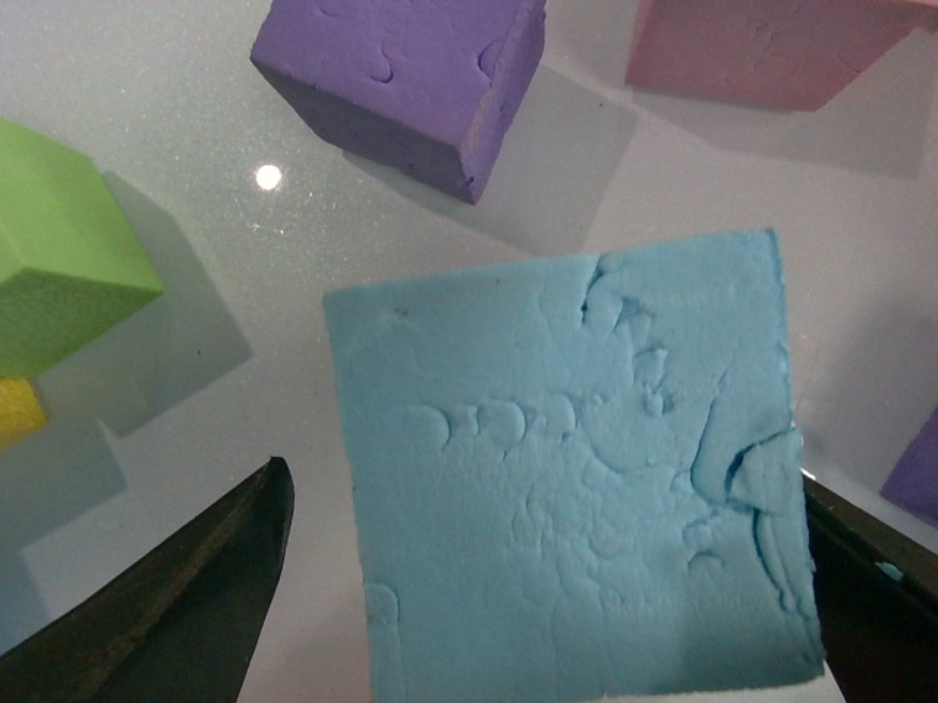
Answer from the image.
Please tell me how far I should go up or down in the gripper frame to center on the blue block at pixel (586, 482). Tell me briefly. Just 17 mm up.
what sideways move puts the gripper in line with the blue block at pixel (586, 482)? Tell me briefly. Maybe 7 mm to the right.
